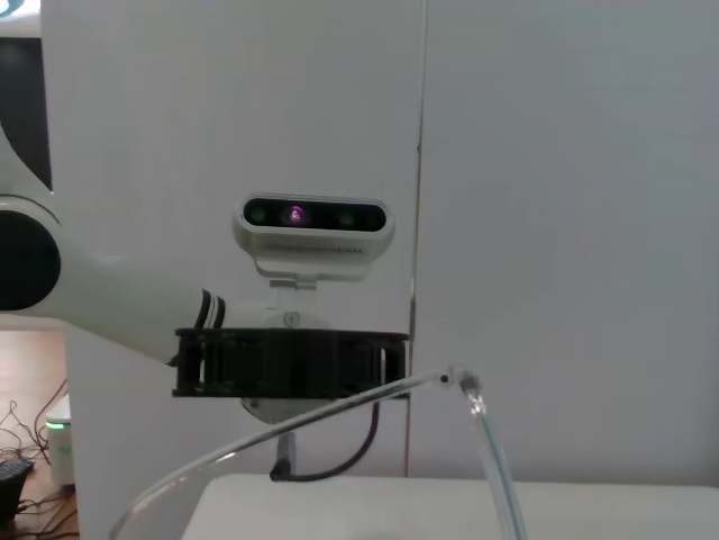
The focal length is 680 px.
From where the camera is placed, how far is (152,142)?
752 millimetres

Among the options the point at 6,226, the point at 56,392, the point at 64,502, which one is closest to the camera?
the point at 6,226

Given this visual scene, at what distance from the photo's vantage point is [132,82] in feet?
2.422

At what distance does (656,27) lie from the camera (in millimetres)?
718

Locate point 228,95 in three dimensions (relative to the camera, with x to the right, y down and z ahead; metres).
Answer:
(-0.150, -0.192, 0.741)

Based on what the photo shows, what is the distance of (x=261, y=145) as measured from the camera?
754 mm

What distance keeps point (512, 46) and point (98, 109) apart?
451 mm

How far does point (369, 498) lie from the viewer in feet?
2.442

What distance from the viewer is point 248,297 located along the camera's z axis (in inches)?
31.14

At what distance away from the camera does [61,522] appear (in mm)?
1707

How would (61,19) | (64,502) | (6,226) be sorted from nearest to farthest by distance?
(6,226) < (61,19) < (64,502)

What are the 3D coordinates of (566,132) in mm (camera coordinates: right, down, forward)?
(219, -153, 750)

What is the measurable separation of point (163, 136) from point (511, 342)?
1.516 feet

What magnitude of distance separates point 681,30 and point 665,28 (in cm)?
1.6

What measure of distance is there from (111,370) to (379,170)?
39.7cm

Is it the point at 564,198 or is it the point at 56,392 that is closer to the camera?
the point at 564,198

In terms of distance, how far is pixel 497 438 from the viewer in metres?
0.826

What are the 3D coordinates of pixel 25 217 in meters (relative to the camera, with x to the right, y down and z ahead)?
(-0.203, -0.032, 0.408)

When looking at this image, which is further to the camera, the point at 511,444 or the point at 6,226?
the point at 511,444

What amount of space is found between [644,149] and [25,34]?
3400 millimetres

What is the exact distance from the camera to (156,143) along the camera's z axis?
0.753 metres

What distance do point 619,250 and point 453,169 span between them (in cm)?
21.3

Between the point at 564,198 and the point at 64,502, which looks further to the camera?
the point at 64,502
